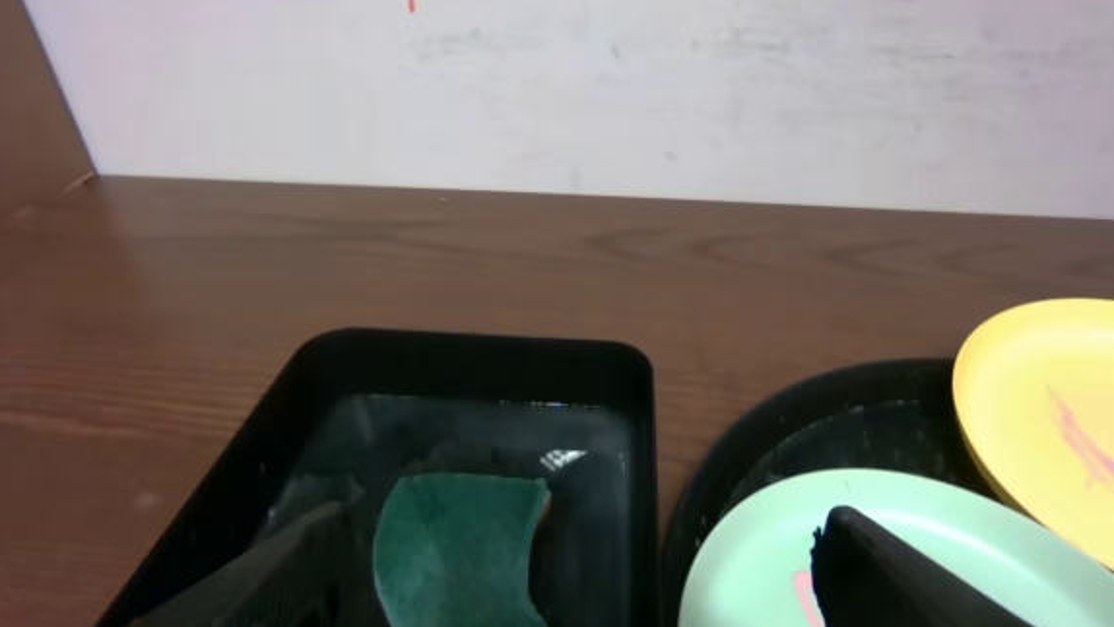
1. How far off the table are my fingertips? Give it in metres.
approx. 0.161 m
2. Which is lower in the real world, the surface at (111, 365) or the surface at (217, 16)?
the surface at (111, 365)
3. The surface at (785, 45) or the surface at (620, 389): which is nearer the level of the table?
the surface at (620, 389)
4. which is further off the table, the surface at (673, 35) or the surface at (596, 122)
the surface at (673, 35)
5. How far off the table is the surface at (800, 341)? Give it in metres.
approx. 0.000 m
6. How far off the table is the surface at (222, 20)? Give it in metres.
approx. 0.149 m
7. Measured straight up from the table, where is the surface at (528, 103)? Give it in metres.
approx. 0.088 m
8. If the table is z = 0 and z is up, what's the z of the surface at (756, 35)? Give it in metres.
approx. 0.149 m
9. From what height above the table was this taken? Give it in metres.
approx. 0.242 m
